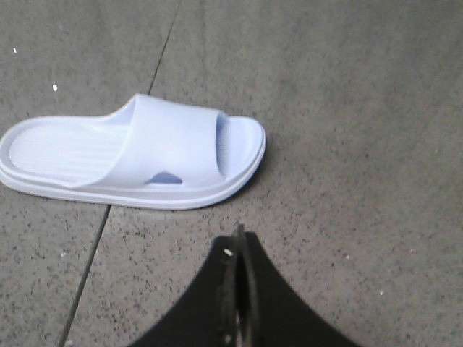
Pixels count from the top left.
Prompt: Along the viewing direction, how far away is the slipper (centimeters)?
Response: 28.8 centimetres

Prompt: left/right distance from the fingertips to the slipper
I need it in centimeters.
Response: 6.0 centimetres left

